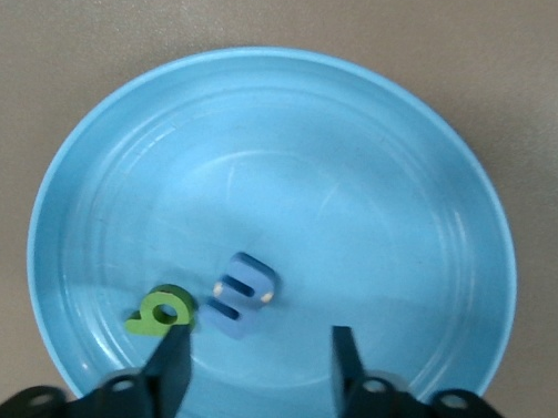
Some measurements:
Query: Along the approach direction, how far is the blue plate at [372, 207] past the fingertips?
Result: 2.7 cm ahead.
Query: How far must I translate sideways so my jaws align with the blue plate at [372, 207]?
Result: For the blue plate at [372, 207]: 4.7 cm right.
